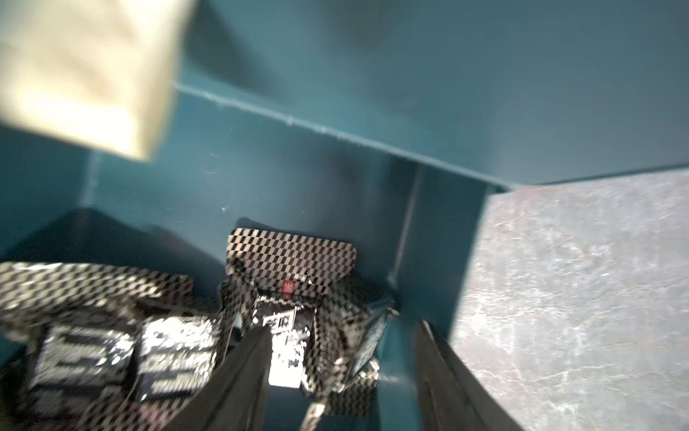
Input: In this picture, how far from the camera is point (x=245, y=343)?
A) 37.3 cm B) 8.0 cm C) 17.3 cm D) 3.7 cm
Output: B)
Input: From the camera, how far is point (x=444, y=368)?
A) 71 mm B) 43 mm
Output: A)
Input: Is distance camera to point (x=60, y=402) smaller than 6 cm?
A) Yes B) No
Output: B)
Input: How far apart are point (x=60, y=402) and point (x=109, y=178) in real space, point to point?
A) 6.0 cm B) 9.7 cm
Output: B)
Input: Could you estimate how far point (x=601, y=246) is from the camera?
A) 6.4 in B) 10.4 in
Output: B)
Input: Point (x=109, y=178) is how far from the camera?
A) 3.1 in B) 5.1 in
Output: B)
